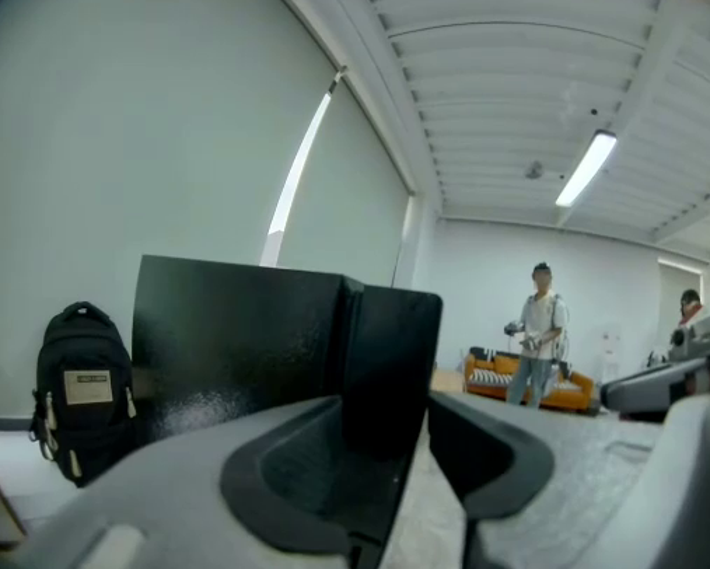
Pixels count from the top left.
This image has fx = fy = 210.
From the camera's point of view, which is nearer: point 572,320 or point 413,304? point 413,304
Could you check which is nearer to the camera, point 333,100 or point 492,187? point 333,100
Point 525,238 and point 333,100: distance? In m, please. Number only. 3.35
